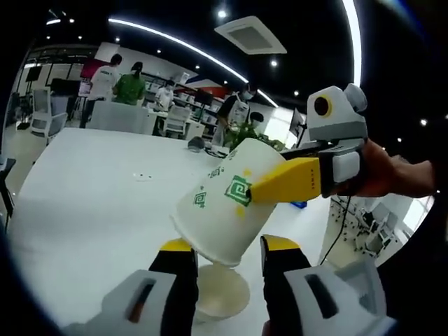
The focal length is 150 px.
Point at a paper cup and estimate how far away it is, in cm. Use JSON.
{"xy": [218, 220], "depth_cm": 8.7}
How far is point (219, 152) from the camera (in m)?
1.22
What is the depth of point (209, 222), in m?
0.09
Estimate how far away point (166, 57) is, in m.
3.66
